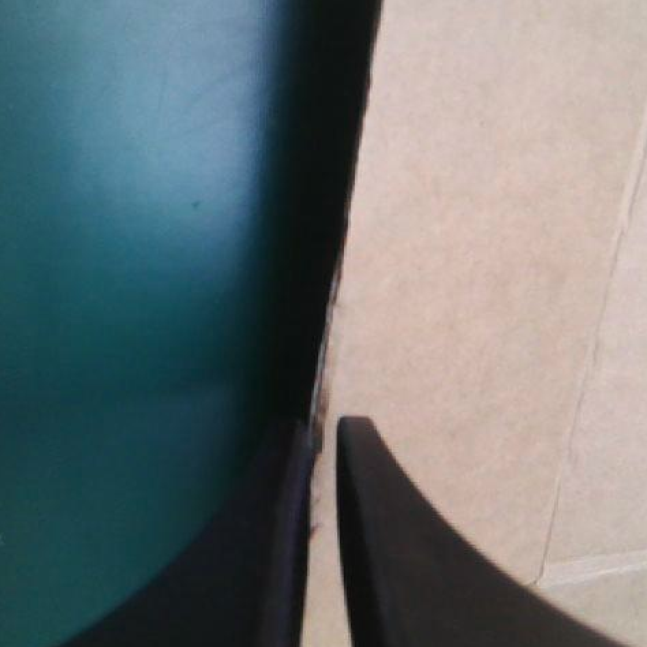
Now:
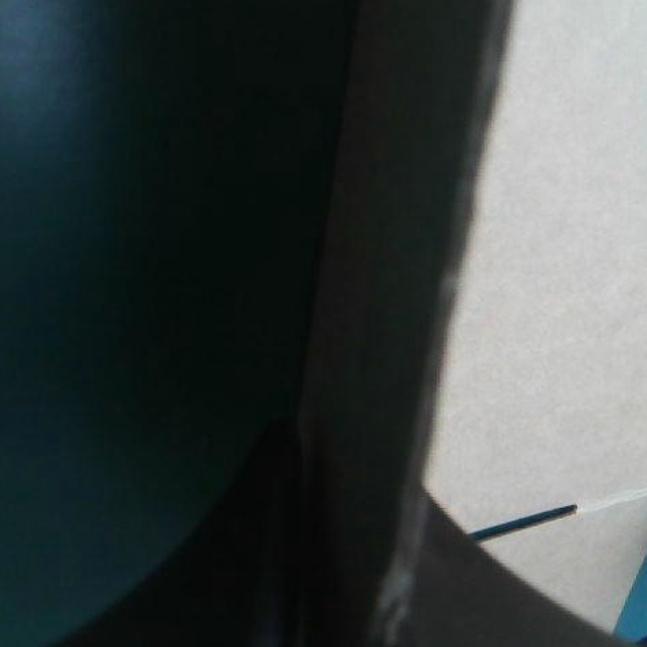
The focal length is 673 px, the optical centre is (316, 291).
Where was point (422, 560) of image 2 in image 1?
on the gripper
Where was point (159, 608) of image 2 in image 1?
on the gripper
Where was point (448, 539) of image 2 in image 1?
on the gripper
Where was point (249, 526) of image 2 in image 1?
on the gripper
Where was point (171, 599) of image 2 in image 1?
on the gripper
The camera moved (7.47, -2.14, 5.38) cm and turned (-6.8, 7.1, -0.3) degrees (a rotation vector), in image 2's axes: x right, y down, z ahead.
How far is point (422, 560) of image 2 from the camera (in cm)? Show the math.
In image 1: it moves with the camera, so can't triangulate
Estimated depth ≈ 7.4 cm
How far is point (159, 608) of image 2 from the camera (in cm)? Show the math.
In image 1: it moves with the camera, so can't triangulate
Estimated depth ≈ 6.5 cm
